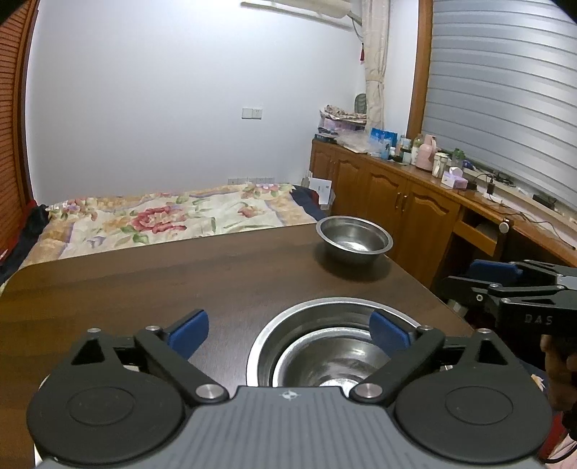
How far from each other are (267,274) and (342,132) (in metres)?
1.83

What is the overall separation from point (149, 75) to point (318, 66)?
4.423 feet

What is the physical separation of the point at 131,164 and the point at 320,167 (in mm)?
1515

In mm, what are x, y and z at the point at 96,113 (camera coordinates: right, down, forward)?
(-1393, -985, 1343)

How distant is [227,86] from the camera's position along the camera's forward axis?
1.69 metres

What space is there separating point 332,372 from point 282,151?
213.8cm

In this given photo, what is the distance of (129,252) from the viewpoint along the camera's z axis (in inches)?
14.78

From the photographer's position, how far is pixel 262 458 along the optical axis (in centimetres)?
3.9

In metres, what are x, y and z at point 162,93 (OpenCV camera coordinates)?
(-0.924, -1.126, 1.515)

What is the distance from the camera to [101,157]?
5.016 ft

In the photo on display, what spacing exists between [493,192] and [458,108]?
2.090 ft

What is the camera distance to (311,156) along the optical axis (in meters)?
2.25

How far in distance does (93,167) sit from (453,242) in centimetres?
238.5

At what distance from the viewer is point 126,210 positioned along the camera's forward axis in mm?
1089

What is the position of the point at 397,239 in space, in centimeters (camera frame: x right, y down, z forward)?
(61.6, -6.7, 148.9)

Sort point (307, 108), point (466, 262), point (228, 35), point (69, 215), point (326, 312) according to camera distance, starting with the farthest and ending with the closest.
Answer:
point (307, 108), point (228, 35), point (466, 262), point (69, 215), point (326, 312)

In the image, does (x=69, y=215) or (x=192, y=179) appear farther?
(x=192, y=179)

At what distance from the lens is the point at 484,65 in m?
1.04

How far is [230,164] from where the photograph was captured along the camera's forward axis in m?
2.02

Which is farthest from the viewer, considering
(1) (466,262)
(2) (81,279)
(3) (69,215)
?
(1) (466,262)

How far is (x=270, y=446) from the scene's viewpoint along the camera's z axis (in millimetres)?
43

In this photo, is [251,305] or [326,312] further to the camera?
[251,305]

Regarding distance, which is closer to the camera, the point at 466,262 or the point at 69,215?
the point at 69,215
